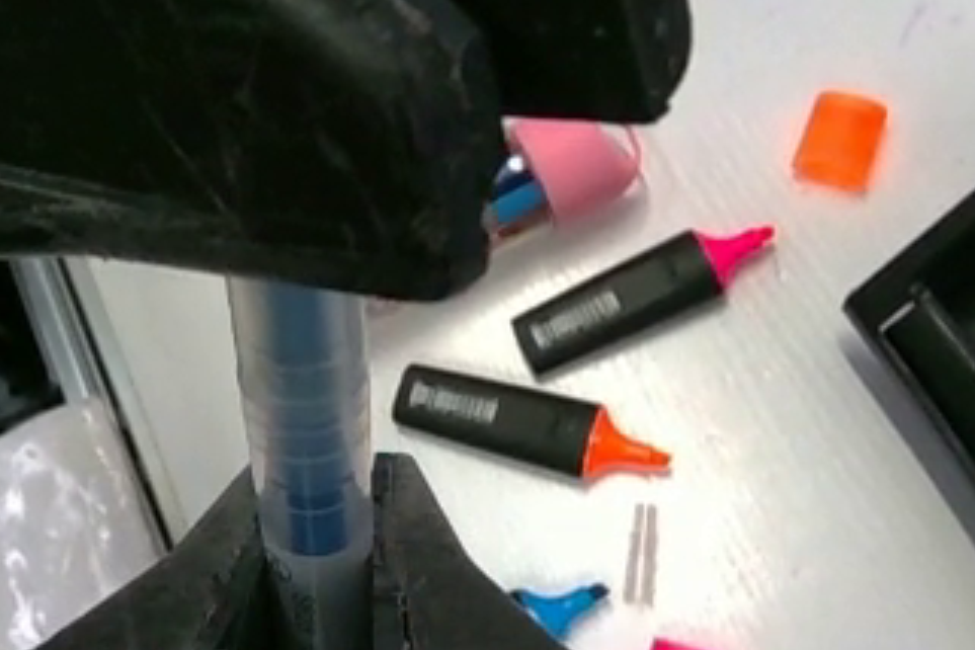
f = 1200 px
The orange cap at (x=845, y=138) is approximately 29 millimeters in width.
